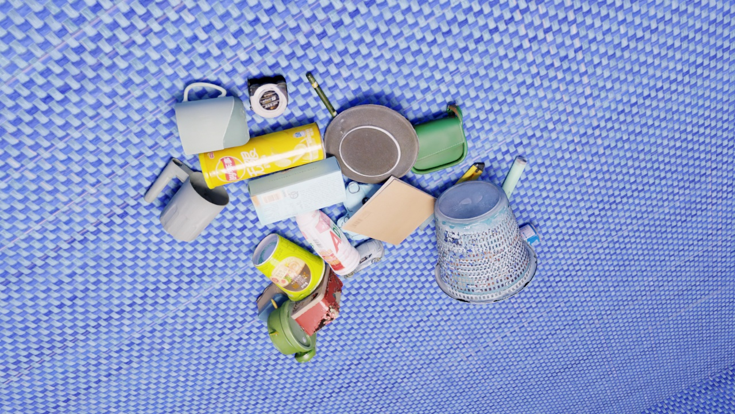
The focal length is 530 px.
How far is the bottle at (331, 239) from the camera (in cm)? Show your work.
Edges: (306, 212), (353, 271)
Actual span across the line of sight ≈ 15.6 cm
Span in the image = √((353 − 306)² + (271 − 212)²) = 75 px
Depth = focal length × actual span ÷ span in the image = 530 × 15.6 ÷ 75 = 110.2 cm
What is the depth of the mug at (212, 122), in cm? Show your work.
Edges: (175, 118), (246, 118)
Actual span across the line of sight ≈ 11.6 cm
Span in the image = 246 − 175 = 71 px
Depth = focal length × actual span ÷ span in the image = 530 × 11.6 ÷ 71 = 86.6 cm
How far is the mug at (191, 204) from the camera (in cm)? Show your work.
Edges: (155, 180), (211, 221)
Actual span across the line of sight ≈ 12.6 cm
Span in the image = √((211 − 155)² + (221 − 180)²) = 69 px
Depth = focal length × actual span ÷ span in the image = 530 × 12.6 ÷ 69 = 96.8 cm
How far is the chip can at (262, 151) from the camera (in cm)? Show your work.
Edges: (201, 171), (322, 139)
Actual span across the line of sight ≈ 22.2 cm
Span in the image = √((322 − 201)² + (171 − 139)²) = 125 px
Depth = focal length × actual span ÷ span in the image = 530 × 22.2 ÷ 125 = 94.1 cm
